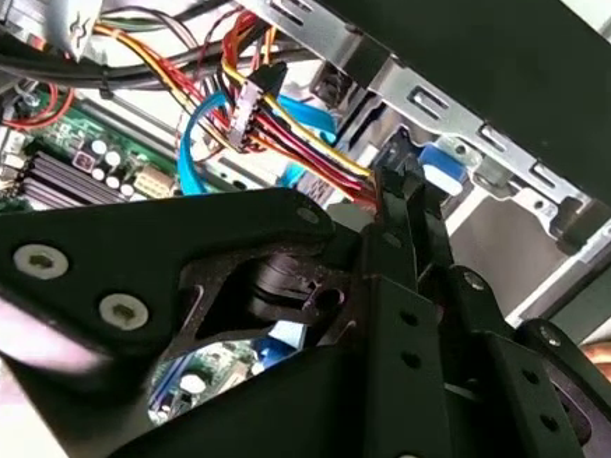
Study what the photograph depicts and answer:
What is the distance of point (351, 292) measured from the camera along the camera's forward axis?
10.6 centimetres

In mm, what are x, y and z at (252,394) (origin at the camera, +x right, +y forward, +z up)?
(-7, 75, -22)

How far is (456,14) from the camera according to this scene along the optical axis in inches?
5.61

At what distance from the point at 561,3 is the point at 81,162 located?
0.928ft

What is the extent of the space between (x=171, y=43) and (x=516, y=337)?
26.3 centimetres

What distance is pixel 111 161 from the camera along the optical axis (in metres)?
0.335

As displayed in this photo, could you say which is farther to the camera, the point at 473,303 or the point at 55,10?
the point at 55,10

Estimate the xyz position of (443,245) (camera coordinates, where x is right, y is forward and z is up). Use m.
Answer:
(0.036, 0.140, -0.004)

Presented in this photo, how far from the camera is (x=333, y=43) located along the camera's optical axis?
154 mm

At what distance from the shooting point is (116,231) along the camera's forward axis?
8.6 cm

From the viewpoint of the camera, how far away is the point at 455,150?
179 millimetres

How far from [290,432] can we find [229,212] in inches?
1.76

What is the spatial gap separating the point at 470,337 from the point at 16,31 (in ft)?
0.842

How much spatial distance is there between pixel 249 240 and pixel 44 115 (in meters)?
0.258

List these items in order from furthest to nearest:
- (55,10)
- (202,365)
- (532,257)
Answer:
(202,365) → (55,10) → (532,257)

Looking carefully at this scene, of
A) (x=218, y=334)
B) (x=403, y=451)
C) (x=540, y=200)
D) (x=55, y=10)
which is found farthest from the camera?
(x=55, y=10)

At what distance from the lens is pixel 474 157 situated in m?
0.178

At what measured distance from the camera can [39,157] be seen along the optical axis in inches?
13.41

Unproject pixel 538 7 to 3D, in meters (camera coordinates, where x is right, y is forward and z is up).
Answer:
(0.061, 0.140, 0.058)

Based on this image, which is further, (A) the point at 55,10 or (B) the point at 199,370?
(B) the point at 199,370

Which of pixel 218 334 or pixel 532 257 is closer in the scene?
pixel 218 334

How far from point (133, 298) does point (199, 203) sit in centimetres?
3.0

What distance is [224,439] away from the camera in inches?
2.64
